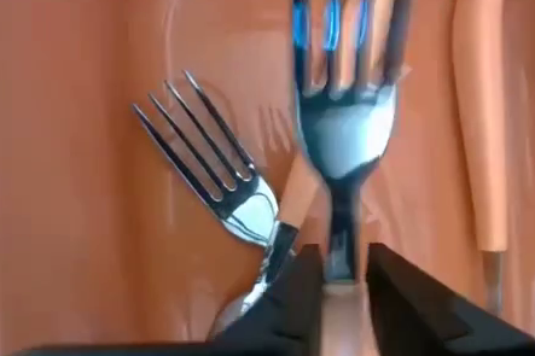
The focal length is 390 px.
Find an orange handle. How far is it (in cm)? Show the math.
Position in the image: (477, 23)
Edge pixels: (460, 117), (503, 117)
Size in pixels = 503 - 460 = 43 px
Real size ≈ 1.5 cm
Depth = focal length × real size / size in pixels = 390 × 1.5 / 43 = 13.6 cm
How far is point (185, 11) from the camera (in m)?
0.135
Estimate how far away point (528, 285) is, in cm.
15.6
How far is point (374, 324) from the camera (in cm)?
9.2
